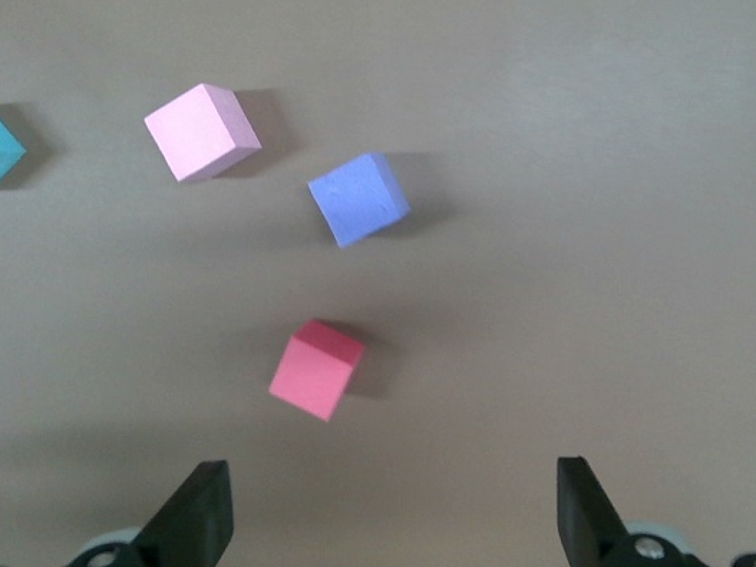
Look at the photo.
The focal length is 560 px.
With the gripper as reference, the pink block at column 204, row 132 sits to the left.
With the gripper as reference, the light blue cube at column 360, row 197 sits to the left.
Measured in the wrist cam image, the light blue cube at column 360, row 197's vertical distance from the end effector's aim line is 7.9cm up.
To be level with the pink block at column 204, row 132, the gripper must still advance 32.3cm.
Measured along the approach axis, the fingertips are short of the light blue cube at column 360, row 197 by 30.6cm.
